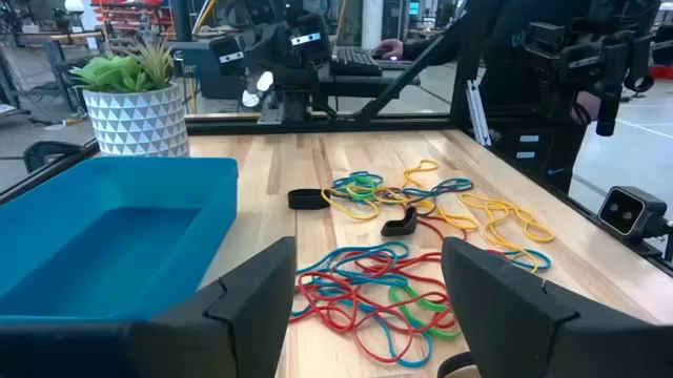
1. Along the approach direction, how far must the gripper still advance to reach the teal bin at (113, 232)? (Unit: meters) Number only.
0.182
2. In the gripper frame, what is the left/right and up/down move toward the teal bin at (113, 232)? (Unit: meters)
0.219 to the left / 0.085 down
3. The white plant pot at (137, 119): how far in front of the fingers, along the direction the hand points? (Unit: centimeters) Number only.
33.4
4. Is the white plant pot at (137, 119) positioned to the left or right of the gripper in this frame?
left
